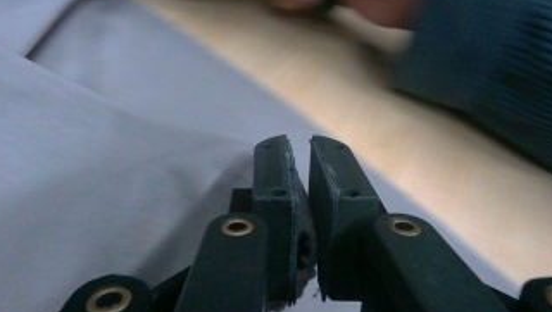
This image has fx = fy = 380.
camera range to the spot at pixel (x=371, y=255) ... 7.3 centimetres.
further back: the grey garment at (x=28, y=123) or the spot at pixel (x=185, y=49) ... The spot at pixel (x=185, y=49).
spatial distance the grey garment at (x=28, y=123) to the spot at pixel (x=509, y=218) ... 24.0 centimetres.
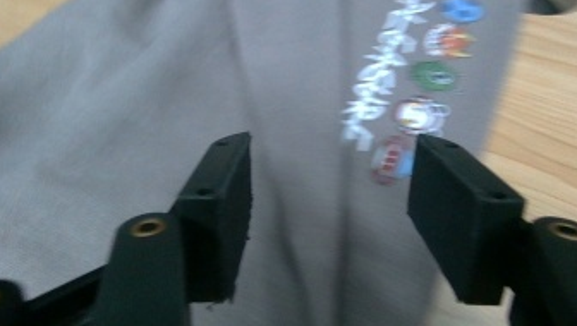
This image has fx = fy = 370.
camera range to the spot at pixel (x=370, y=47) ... 16.6 centimetres.
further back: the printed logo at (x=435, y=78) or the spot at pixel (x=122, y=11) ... The spot at pixel (x=122, y=11).
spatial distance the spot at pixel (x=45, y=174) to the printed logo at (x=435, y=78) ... 16.0 centimetres.
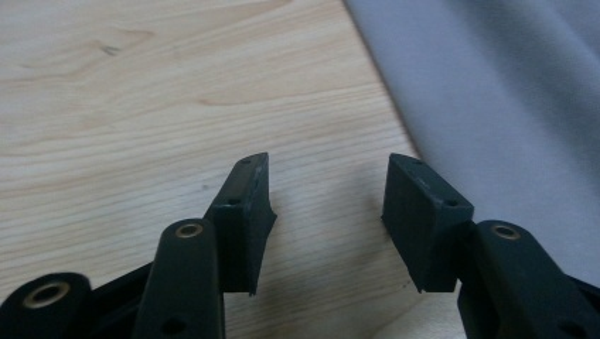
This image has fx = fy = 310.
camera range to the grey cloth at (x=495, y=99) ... 12.9 centimetres.
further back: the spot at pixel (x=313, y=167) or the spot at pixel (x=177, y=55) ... The spot at pixel (x=177, y=55).
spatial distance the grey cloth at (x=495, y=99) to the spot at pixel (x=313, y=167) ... 8.3 centimetres.
